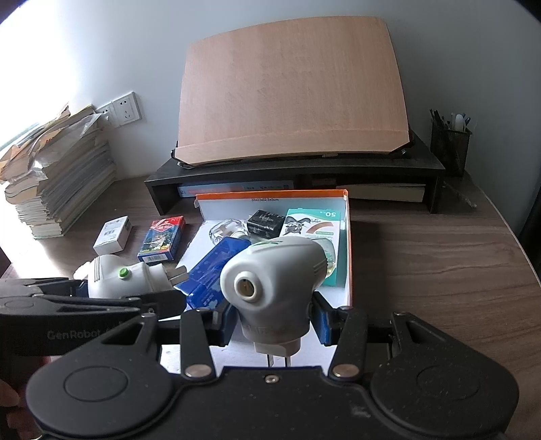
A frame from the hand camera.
**Quick one: depth of point column 143, row 225?
[1] 17 in
[2] 31 in**
[1] 17 in

**What distance separates point column 93, row 92 from the camera?
[1] 7 in
[2] 20 in
[3] 12 in**
[2] 20 in

**Tell me the distance from the camera to point column 88, row 284.
[1] 6 in
[2] 4 in
[3] 14 in
[4] 9 in**
[1] 6 in

**Please tell me the depth of point column 216, row 98 as seen from the camera.
[1] 8 in
[2] 15 in
[3] 4 in**
[2] 15 in

**Depth reading at point column 64, row 259?
[1] 9 in
[2] 16 in**
[2] 16 in

